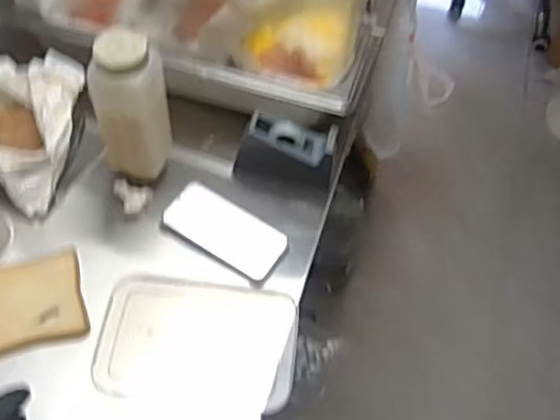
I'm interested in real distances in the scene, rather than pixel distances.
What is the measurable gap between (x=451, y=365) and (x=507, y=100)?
42.13 inches

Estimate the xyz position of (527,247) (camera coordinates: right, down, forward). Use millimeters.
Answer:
(743, 114, 1971)

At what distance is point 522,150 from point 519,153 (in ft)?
0.05

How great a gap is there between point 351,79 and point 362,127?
1.801ft

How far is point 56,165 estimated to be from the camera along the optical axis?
34.52 inches

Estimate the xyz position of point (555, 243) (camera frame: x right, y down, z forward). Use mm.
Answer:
(823, 101, 1959)

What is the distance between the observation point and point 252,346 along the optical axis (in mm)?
808

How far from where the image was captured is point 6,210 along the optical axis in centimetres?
86.7

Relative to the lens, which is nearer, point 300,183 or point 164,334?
point 164,334

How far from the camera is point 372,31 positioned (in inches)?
39.10

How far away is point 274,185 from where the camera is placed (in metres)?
0.95

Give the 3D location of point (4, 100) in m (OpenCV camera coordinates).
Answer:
(-0.405, -0.161, 0.971)

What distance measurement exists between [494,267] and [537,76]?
0.86 meters

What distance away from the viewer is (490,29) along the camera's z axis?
8.279 ft

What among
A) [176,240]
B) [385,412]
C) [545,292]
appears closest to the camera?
[176,240]

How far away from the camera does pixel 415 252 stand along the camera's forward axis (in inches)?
74.44

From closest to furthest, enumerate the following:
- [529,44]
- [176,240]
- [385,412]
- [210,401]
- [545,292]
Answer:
[210,401] → [176,240] → [385,412] → [545,292] → [529,44]

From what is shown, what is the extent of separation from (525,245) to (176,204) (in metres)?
1.39

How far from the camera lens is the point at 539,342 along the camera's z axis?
76.29 inches

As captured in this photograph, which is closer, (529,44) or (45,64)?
(45,64)

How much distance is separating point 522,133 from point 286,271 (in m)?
1.68

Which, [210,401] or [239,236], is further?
[239,236]

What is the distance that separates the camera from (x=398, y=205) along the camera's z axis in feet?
6.34
